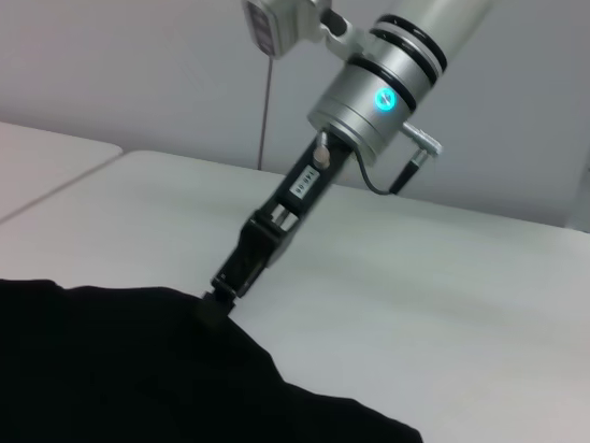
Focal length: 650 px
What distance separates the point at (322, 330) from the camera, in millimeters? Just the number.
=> 480
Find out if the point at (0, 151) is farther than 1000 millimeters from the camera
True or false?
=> false
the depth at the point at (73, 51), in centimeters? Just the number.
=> 82.9
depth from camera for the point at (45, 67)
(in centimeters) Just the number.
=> 84.2
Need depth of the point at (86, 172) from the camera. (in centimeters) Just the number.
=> 72.1
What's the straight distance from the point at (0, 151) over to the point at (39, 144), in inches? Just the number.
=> 2.0
